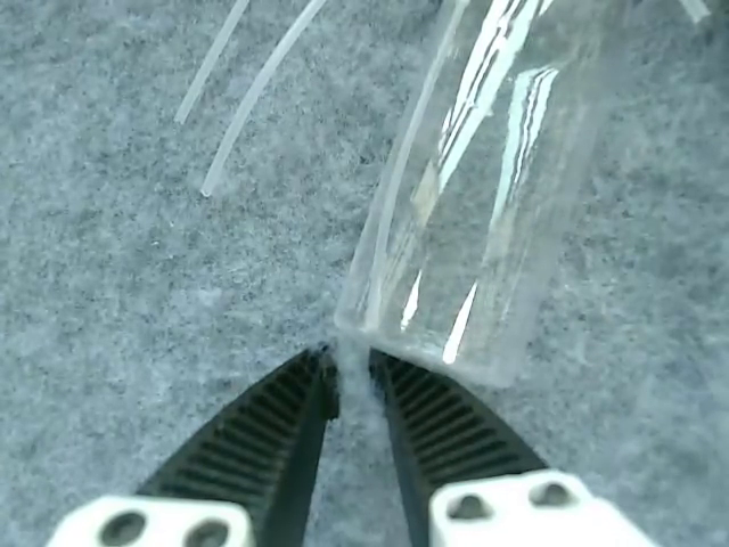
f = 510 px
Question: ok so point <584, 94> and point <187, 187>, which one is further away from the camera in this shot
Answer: Point <187, 187>.

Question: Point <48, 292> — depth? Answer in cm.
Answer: 16.5 cm.

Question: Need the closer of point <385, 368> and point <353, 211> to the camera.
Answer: Point <385, 368>.

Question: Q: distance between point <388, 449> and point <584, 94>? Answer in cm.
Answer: 10.4 cm.

